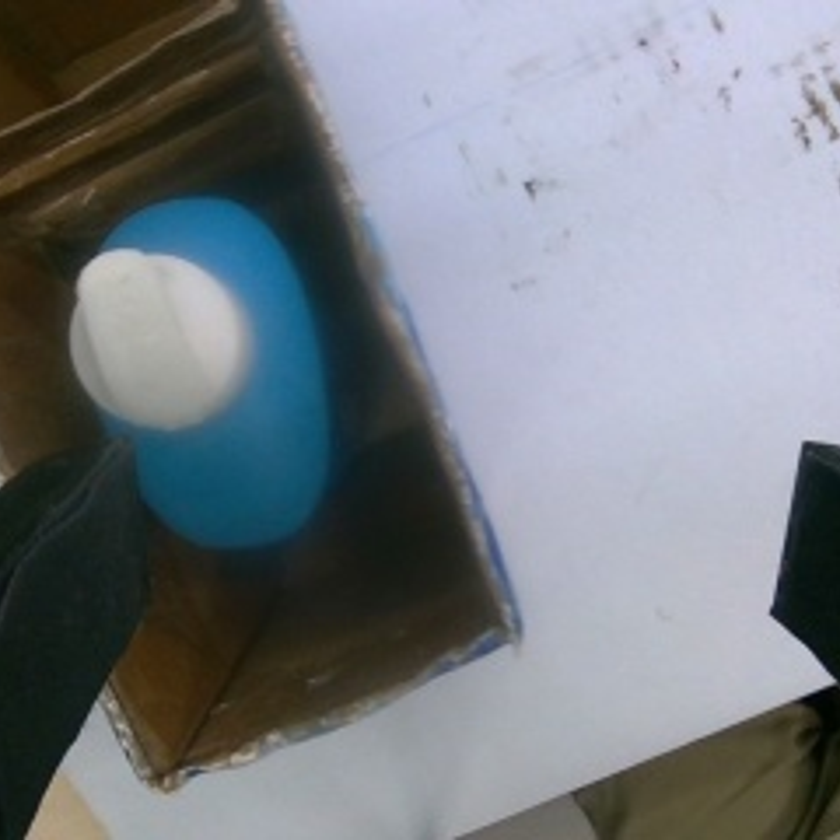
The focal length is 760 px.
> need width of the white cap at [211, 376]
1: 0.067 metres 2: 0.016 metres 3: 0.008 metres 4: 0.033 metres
4
